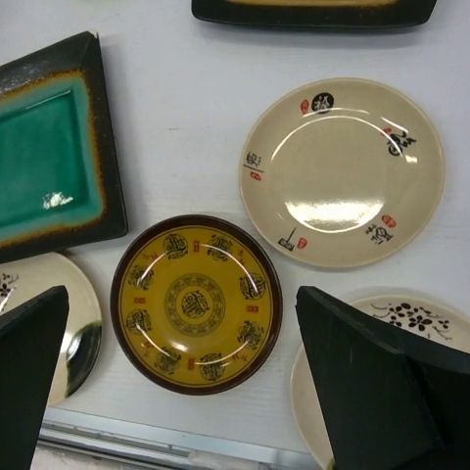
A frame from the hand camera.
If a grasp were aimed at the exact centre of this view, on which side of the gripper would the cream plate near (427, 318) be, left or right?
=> Right
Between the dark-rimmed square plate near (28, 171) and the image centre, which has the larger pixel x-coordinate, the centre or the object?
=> The centre
